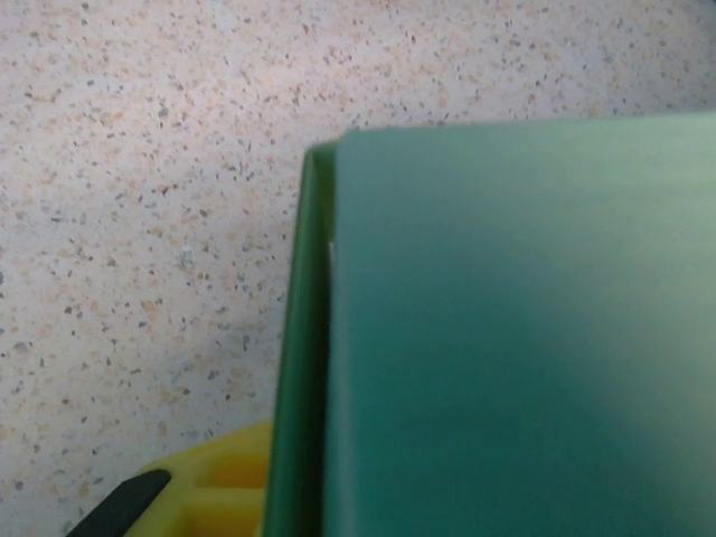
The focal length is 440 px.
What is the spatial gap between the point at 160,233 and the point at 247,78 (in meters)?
0.079

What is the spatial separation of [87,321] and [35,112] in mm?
101

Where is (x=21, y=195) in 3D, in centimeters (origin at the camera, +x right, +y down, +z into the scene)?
(-12.6, -2.7, 16.1)

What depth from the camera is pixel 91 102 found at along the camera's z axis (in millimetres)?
181

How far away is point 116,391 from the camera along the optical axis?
13.1cm

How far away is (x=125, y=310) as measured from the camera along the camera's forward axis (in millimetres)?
142

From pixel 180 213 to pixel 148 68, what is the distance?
0.079 m

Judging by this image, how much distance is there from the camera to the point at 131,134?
0.173 metres

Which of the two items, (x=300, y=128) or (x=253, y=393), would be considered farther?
(x=300, y=128)

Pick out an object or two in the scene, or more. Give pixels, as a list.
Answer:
- paper box (515, 336)

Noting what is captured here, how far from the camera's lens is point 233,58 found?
0.624 feet

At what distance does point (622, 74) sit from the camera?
18.3 centimetres

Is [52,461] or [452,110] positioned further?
[452,110]

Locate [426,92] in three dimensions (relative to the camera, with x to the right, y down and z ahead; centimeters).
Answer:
(2.9, -7.3, 18.0)

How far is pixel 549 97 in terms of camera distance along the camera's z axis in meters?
0.178

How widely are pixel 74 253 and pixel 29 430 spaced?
58 millimetres

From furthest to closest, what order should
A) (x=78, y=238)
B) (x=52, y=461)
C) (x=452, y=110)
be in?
(x=452, y=110)
(x=78, y=238)
(x=52, y=461)

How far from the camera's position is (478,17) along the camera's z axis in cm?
19.9
